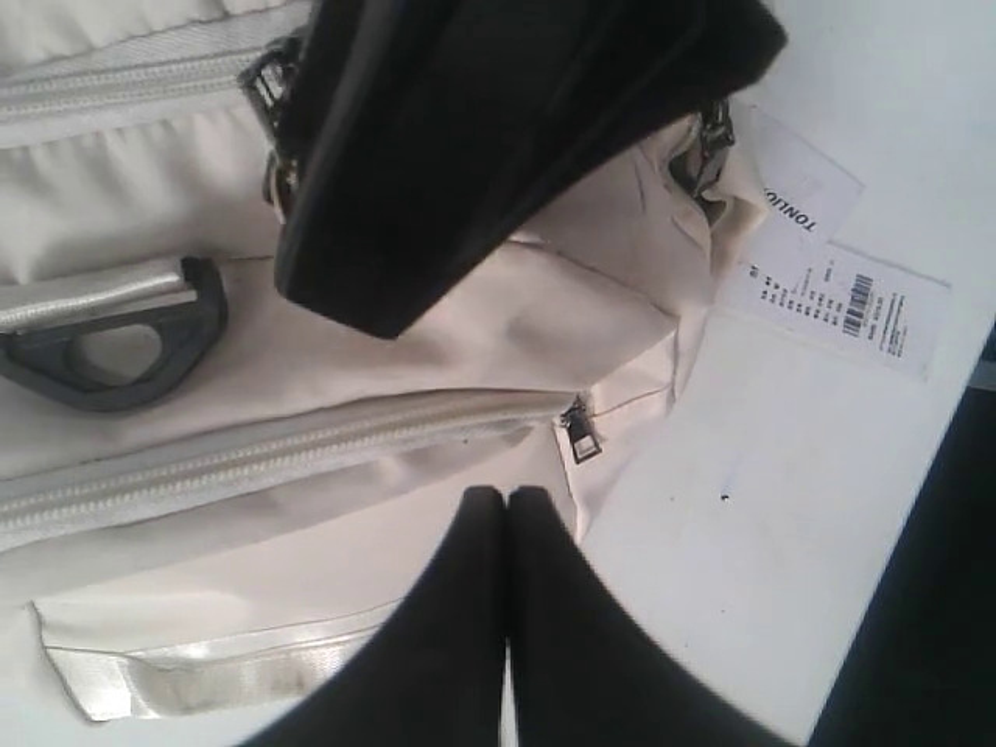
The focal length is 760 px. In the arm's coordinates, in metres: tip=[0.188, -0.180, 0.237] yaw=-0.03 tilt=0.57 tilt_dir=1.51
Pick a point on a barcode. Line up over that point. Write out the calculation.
Barcode: at (862, 284)
Where the gripper would land: (488, 518)
Offset right in the image ≈ 0.176 m
Offset up in the image ≈ 0.109 m
Image right, in the arm's axes = (cos(yaw), sin(yaw)) = (cos(-0.03), sin(-0.03)) = (1.000, -0.030)
Image up, in the arm's axes = (-sin(yaw), cos(yaw)) = (0.030, 1.000)
Move = offset right × image right + offset up × image up = 0.176 × (1.000, -0.030) + 0.109 × (0.030, 1.000) = (0.179, 0.104) m
Goal = tip + move = (0.188, -0.180) + (0.179, 0.104) = (0.367, -0.076) m
Length of the move = √(0.179² + 0.104²) = 0.207 m
Lined up to begin with (within 0.02 m)? 0.207 ≥ 0.02, so no
